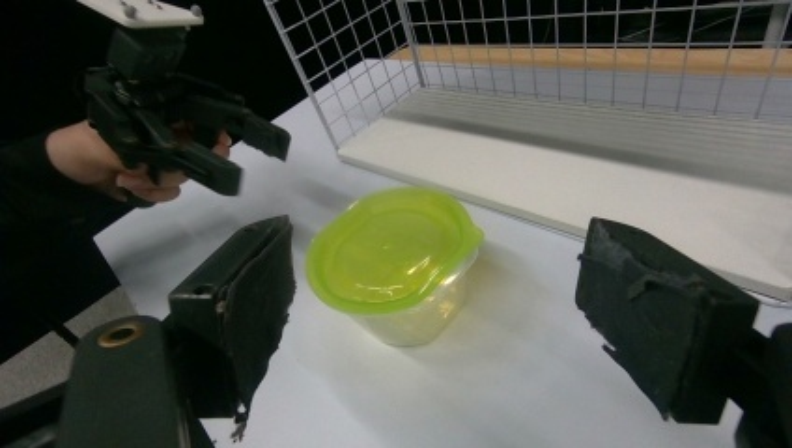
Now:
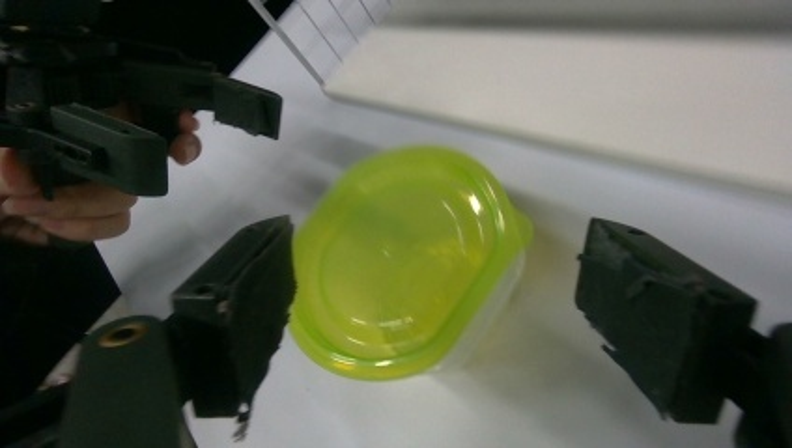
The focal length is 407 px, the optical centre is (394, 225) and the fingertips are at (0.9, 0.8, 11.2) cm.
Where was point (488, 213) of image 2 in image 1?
[458, 229]
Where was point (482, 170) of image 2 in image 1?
[460, 206]
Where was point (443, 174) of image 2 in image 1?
[432, 206]
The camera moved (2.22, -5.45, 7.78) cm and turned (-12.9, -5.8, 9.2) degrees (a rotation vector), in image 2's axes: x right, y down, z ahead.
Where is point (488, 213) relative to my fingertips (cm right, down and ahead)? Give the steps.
Same point in image 1: (458, 229)
Lens distortion: small
Without the rotation = (458, 229) rotated by (12.9, 5.8, -9.2) degrees = (496, 121)
Disparity in y = 121 - 213 = -92 px
Pixels from centre = 121 - 225 = -104 px
Depth = (focal length * move down - pixels from centre * move ahead) / disparity = (407 * (-5.45) - (-104) * 7.78) / (-92) = (-2218.15 - (-809.12)) / (-92) = -1409.03 / (-92) = 15.3 cm
Right of the camera = (x - centre x) * depth / focal length = (488 - 394) * 15.3 / 407 = 3.5 cm
Down from the camera = (y - centre y) * depth / focal length = (213 - 225) * 15.3 / 407 = -0.5 cm
Offset = (right, down, depth) - fingertips = (3.5, -0.5, 15.3) - (0.9, 0.8, 11.2) = (2.6, -1.3, 4.1) cm
Between the fingers? no
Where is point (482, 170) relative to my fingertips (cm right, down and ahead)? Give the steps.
Same point in image 1: (460, 206)
Lens distortion: small
Without the rotation = (460, 206) rotated by (12.9, 5.8, -9.2) degrees = (495, 96)
Disparity in y = 96 - 170 = -74 px
Pixels from centre = 96 - 225 = -129 px
Depth = (focal length * move down - pixels from centre * move ahead) / disparity = (407 * (-5.45) - (-129) * 7.78) / (-74) = (-2218.15 - (-1003.62)) / (-74) = -1214.53 / (-74) = 16.4 cm
Right of the camera = (x - centre x) * depth / focal length = (482 - 394) * 16.4 / 407 = 3.5 cm
Down from the camera = (y - centre y) * depth / focal length = (170 - 225) * 16.4 / 407 = -2.2 cm
Offset = (right, down, depth) - fingertips = (3.5, -2.2, 16.4) - (0.9, 0.8, 11.2) = (2.6, -3.0, 5.2) cm
Between the fingers? no
